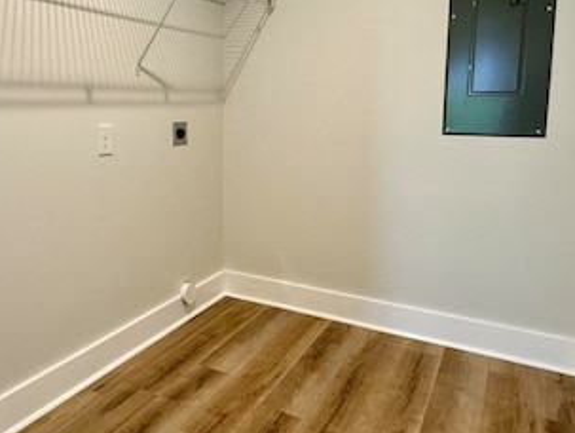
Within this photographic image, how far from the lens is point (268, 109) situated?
2435 mm

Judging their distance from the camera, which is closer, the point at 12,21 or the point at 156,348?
the point at 12,21

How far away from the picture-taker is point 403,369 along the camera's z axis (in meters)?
2.11

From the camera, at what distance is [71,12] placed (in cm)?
154

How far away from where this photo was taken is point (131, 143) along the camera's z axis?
6.25 feet

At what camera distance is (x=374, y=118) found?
223cm

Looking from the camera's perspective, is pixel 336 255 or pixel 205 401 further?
pixel 336 255

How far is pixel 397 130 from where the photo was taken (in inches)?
86.8

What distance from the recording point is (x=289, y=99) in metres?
2.38

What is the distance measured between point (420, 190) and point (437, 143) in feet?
0.74

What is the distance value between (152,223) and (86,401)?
751 mm

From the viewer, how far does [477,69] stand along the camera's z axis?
6.62 feet

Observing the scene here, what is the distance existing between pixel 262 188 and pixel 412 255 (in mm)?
809

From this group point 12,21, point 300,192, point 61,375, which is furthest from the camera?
point 300,192

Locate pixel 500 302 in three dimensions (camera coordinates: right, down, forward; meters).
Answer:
(0.87, 0.34, 2.21)

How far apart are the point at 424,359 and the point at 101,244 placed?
1442 millimetres

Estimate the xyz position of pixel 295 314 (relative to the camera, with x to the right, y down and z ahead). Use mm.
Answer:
(15, 490, 2575)

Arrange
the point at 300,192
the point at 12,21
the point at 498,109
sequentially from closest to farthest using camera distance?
the point at 12,21 → the point at 498,109 → the point at 300,192

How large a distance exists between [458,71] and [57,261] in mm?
1768

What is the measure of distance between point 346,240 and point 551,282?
2.76 feet

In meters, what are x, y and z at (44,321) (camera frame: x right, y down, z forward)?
(-0.87, 0.37, 1.63)

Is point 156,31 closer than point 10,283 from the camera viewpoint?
No

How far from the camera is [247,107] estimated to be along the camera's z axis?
2.48 meters
